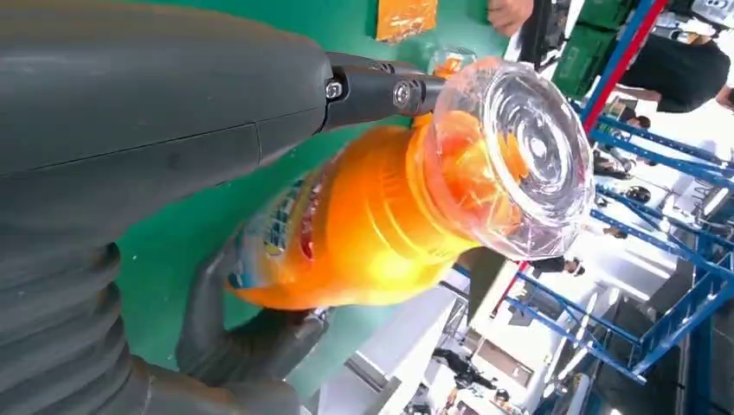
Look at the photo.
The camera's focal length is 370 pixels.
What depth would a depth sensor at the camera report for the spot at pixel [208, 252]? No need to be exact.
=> 0.38 m
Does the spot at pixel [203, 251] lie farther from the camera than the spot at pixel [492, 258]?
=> No
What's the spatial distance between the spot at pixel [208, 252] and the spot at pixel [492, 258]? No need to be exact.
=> 0.69 m
